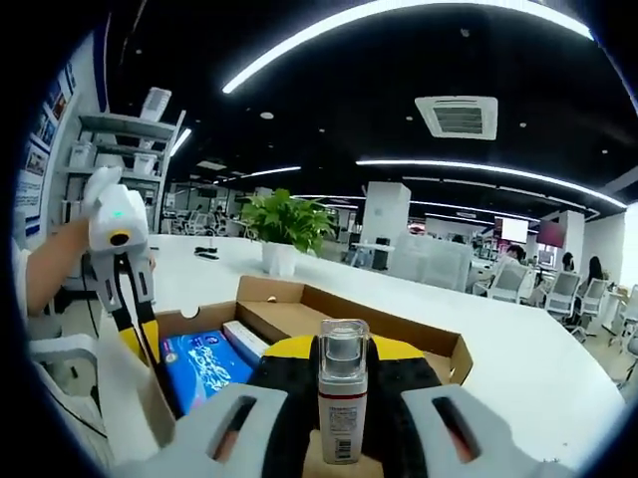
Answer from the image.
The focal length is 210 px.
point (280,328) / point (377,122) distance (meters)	3.27
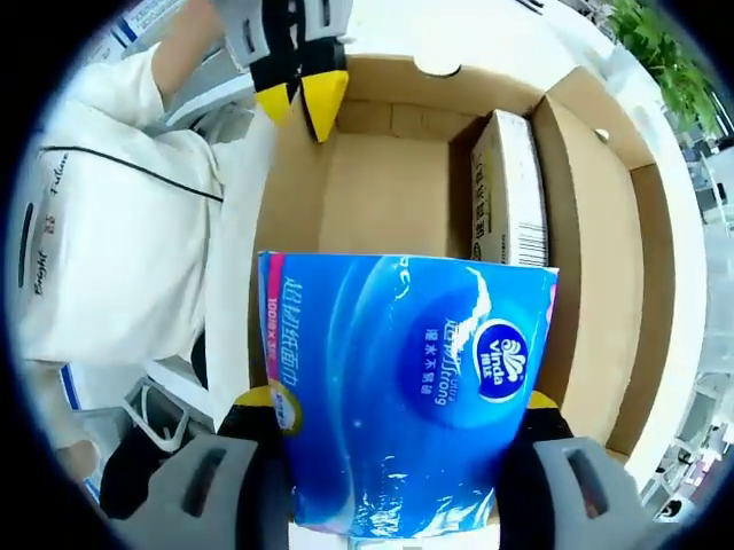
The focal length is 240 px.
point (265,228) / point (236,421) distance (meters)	0.08
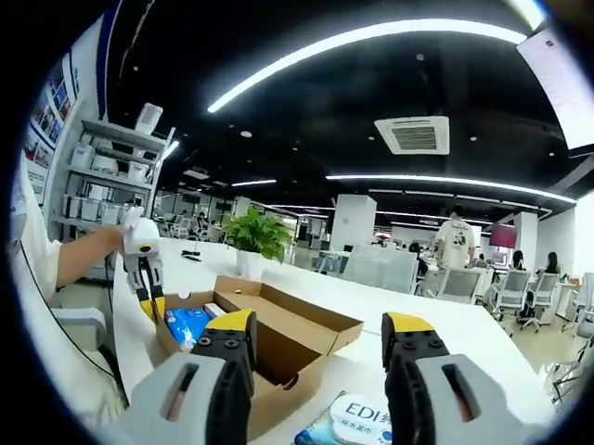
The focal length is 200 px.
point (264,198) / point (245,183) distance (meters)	0.71
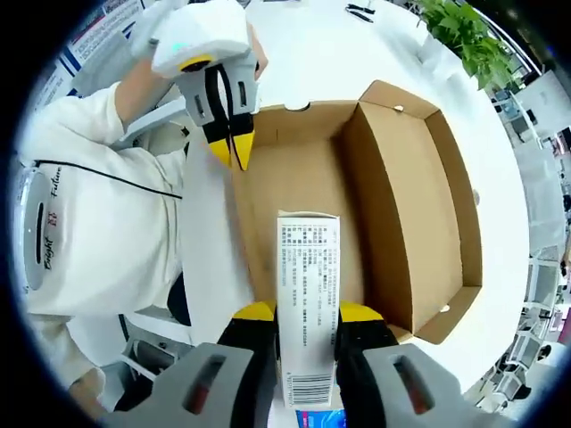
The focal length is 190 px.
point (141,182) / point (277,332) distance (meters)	0.35
